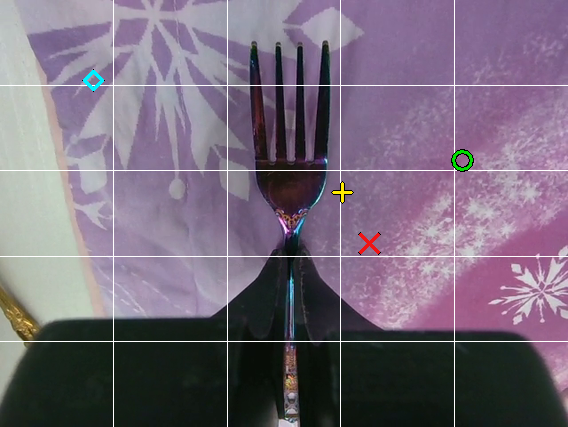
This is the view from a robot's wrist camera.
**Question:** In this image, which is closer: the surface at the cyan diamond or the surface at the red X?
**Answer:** The surface at the cyan diamond.

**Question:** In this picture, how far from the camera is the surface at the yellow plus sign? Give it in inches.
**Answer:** 5.2 inches.

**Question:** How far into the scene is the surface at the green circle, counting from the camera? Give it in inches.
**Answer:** 5.0 inches.

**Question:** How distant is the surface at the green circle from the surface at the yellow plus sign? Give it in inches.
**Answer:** 1.8 inches.

